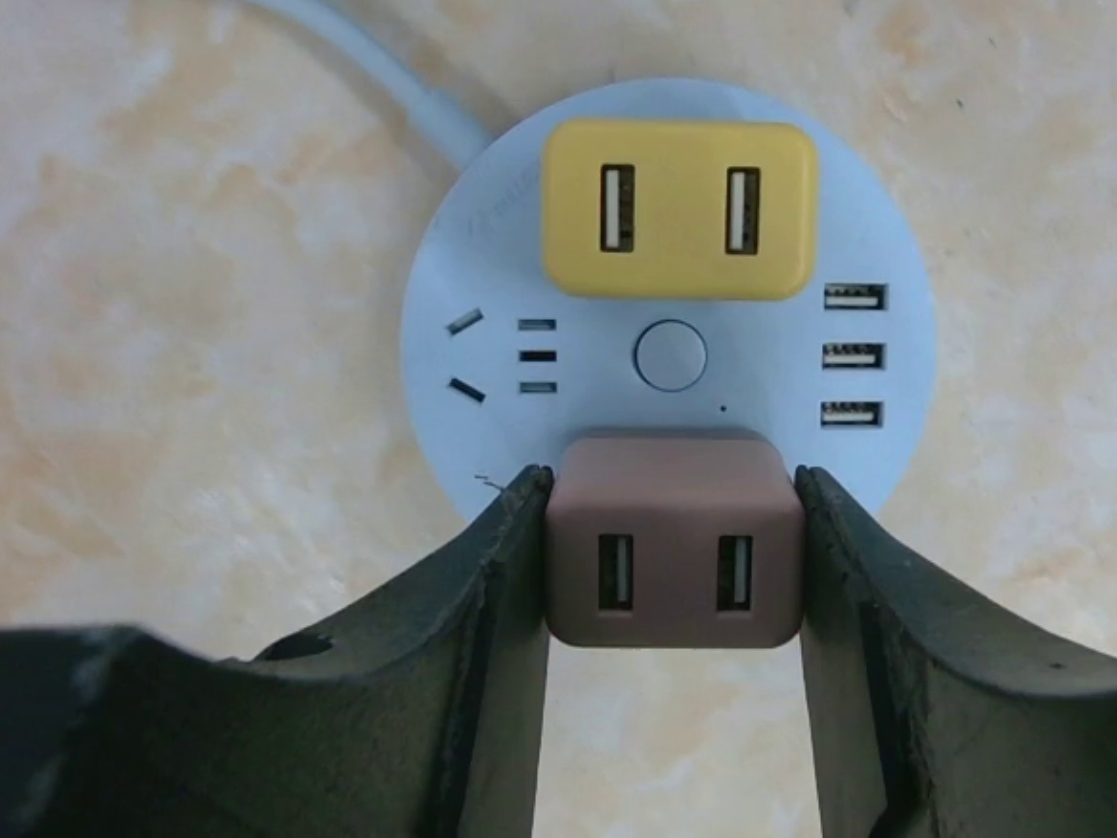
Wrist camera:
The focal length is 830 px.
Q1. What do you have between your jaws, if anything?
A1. A brownish-pink block with two slots

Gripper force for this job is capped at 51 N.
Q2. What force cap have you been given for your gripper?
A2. 51 N

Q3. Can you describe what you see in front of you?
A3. A round, pale blue-white power strip with a cable lies on a beige, marble-patterned surface. A yellow block with two slots sits on its upper part, and my gripper has a brownish-pink block with two similar slots between its jaws near the lower edge. There are also three USB ports, a round button and some open socket slots on the strip.

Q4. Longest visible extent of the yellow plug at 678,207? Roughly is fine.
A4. 0.04 m

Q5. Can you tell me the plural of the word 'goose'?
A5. Geese

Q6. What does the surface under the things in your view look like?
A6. Beige, with a mottled marble pattern

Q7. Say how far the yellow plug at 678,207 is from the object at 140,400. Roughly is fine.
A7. 0.14 m

